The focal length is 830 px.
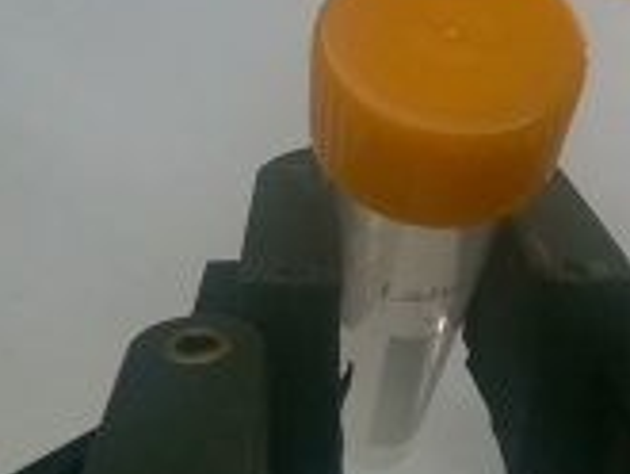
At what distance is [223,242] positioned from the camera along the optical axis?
12.30 inches

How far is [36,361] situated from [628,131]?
0.249 m

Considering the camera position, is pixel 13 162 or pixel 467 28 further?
pixel 13 162

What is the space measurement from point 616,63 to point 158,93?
207 mm

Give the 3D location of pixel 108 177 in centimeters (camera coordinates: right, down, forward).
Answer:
(-8.2, -2.4, 33.6)

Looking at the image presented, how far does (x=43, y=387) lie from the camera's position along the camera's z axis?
27.7cm

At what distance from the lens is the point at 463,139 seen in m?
0.054

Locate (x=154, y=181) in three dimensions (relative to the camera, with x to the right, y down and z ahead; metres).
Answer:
(-0.064, -0.022, 0.333)

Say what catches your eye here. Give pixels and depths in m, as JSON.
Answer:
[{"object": "orange screw cap", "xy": [448, 93], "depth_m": 0.055}]

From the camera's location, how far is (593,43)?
381 millimetres

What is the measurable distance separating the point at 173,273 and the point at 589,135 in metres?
0.179

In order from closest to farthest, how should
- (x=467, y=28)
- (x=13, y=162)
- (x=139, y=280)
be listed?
1. (x=467, y=28)
2. (x=139, y=280)
3. (x=13, y=162)

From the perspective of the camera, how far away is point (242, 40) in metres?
0.388

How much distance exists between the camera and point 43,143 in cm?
34.9

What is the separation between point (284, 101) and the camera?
1.185ft

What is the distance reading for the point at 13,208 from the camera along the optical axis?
0.327 m

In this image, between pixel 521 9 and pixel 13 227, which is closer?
pixel 521 9

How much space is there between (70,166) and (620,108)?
0.763 ft
